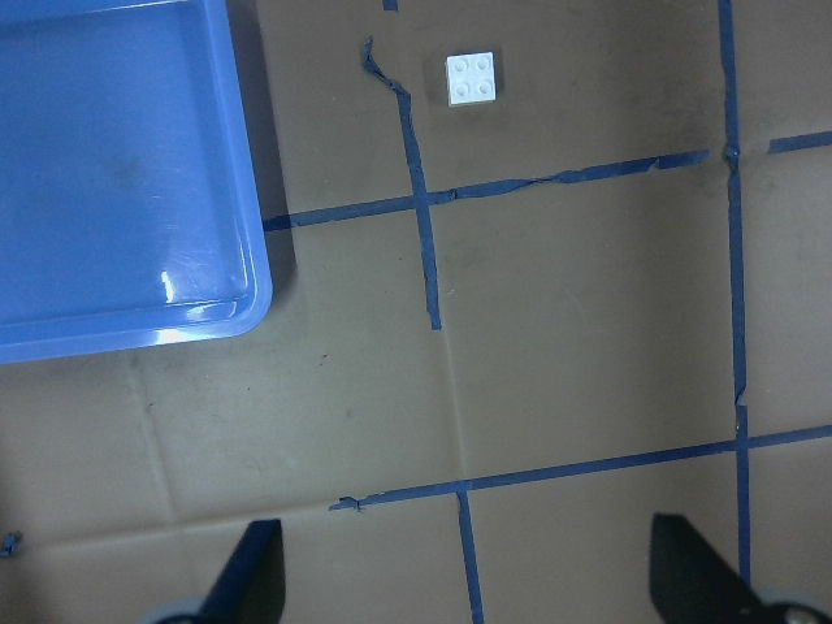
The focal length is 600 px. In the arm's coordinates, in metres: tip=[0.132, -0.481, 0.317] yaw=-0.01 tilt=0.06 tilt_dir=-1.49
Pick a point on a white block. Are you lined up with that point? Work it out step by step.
White block: pixel (472, 85)
Spot straight below the gripper: (432, 323)
Offset right in the image: about 0.030 m
Offset up in the image: about 0.174 m
Image right, in the arm's axes = (cos(yaw), sin(yaw)) = (cos(-0.01), sin(-0.01)) = (1.000, -0.010)
Image up, in the arm's axes = (-sin(yaw), cos(yaw)) = (0.010, 1.000)
Move = offset right * image right + offset up * image up = 0.030 * (1.000, -0.010) + 0.174 * (0.010, 1.000) = (0.032, 0.174) m
New position = tip + move = (0.132, -0.481) + (0.032, 0.174) = (0.164, -0.307) m
Distance to move = sqrt(0.032^2 + 0.174^2) = 0.177 m
Lined up (within 0.02 m)? 0.177 >= 0.02, so no
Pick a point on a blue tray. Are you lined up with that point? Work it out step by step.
Blue tray: pixel (134, 246)
Spot straight below the gripper: (432, 323)
Offset right in the image: about -0.227 m
Offset up in the image: about 0.066 m
Image right, in the arm's axes = (cos(yaw), sin(yaw)) = (cos(-0.01), sin(-0.01)) = (1.000, -0.010)
Image up, in the arm's axes = (-sin(yaw), cos(yaw)) = (0.010, 1.000)
Move = offset right * image right + offset up * image up = -0.227 * (1.000, -0.010) + 0.066 * (0.010, 1.000) = (-0.226, 0.068) m
New position = tip + move = (0.132, -0.481) + (-0.226, 0.068) = (-0.094, -0.413) m
Distance to move = sqrt((-0.226)^2 + 0.068^2) = 0.236 m
Lined up (within 0.02 m)? 0.236 >= 0.02, so no
